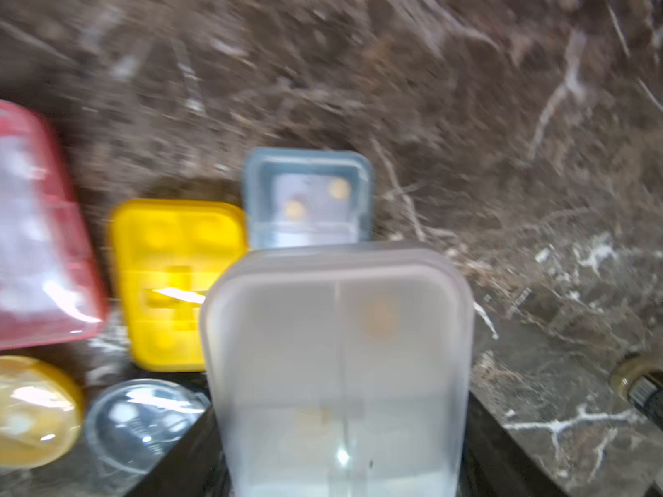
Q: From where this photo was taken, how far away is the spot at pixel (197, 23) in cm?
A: 14.2 cm
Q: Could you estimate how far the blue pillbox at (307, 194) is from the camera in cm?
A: 15.1 cm
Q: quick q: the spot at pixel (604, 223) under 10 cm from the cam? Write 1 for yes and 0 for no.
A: 0
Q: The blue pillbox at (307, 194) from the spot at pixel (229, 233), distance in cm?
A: 4.7 cm
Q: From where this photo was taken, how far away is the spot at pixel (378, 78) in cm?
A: 15.5 cm
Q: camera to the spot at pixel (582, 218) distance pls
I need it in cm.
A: 19.1 cm
